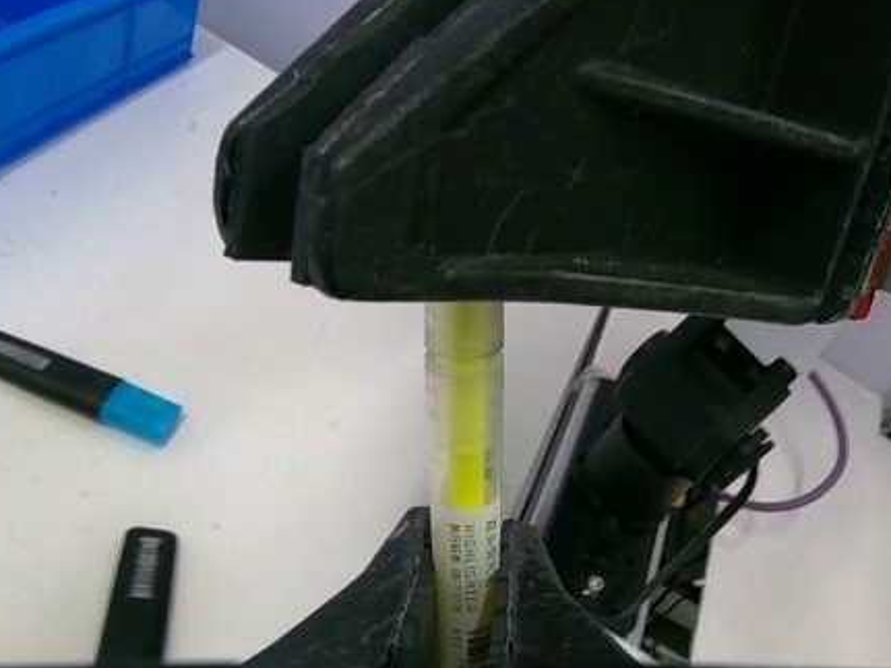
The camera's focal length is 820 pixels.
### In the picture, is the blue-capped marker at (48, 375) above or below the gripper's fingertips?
In the picture, the blue-capped marker at (48, 375) is above the gripper's fingertips.

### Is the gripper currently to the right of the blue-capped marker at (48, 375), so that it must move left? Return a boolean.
true

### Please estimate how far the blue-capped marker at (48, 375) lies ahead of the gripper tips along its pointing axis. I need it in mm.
200 millimeters more.

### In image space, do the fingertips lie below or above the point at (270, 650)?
In the picture, the fingertips are above the point at (270, 650).

